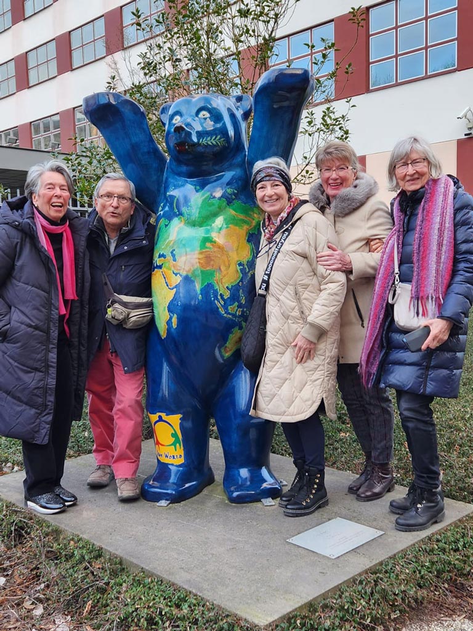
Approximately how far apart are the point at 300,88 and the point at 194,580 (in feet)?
7.02

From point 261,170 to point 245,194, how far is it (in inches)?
11.8

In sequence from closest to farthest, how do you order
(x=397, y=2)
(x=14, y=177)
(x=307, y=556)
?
(x=307, y=556), (x=397, y=2), (x=14, y=177)

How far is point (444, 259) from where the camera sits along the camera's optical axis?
2406 millimetres

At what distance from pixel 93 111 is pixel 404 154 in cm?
160

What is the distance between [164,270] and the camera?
9.77 ft

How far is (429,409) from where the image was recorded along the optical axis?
2.54 meters

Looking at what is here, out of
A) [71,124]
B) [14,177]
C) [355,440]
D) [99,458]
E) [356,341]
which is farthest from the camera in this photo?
[71,124]

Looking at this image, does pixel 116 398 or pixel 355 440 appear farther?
pixel 355 440

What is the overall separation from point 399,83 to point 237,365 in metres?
9.71

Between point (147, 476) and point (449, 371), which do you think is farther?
point (147, 476)

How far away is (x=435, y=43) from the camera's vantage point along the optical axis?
10734 millimetres

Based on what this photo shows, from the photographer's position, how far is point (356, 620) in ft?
6.91

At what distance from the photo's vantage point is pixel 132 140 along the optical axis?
10.5 feet

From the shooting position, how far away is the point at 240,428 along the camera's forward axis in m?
2.98

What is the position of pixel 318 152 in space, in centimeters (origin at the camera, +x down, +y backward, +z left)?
(-76, -293, -38)

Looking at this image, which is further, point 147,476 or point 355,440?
point 355,440

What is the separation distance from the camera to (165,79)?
468cm

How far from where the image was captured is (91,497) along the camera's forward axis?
3145 millimetres

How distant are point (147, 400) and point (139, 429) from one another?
15 cm

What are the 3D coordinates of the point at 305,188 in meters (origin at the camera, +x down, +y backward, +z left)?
(-2.24, -11.08, -1.22)

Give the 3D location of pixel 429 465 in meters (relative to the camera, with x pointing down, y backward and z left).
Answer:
(0.63, -2.61, -0.81)

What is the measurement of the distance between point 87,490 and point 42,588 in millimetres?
745
